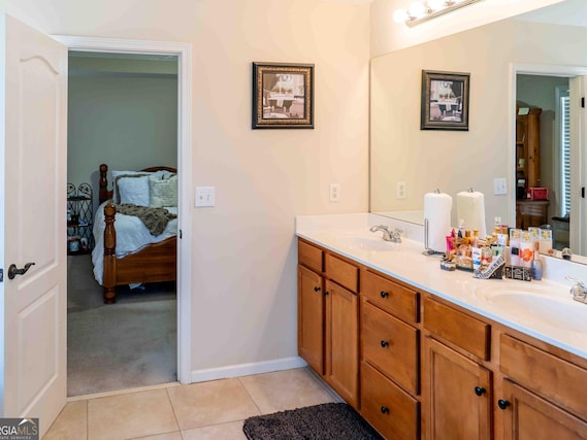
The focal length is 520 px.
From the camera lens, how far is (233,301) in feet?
10.5

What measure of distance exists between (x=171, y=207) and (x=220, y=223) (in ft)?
10.9

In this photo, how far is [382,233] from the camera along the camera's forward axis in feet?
10.7

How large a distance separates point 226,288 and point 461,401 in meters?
1.74

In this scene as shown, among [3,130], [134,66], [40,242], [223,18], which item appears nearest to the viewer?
[3,130]

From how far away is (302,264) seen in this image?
3.22 metres

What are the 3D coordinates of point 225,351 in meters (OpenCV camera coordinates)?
(-0.42, 0.81, 3.21)

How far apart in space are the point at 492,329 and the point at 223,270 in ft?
6.12

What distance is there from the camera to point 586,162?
1.95m

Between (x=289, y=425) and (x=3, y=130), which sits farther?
(x=289, y=425)

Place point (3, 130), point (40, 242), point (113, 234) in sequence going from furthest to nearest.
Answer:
point (113, 234)
point (40, 242)
point (3, 130)

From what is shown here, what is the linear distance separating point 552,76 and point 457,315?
3.53ft

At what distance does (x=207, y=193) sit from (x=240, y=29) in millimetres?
994

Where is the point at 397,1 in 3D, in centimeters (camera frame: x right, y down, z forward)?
(61, -129, 305)

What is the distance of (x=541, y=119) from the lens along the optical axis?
216cm

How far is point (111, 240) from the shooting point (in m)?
4.89

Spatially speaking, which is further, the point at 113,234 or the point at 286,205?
the point at 113,234

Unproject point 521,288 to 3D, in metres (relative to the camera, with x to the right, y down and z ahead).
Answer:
(0.85, 0.25, 1.93)

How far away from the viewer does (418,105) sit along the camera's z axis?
3.02 m

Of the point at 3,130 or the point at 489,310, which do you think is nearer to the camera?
the point at 489,310

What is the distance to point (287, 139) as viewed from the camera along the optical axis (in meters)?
3.24

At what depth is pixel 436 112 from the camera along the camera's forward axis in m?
2.90

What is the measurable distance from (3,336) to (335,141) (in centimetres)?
213
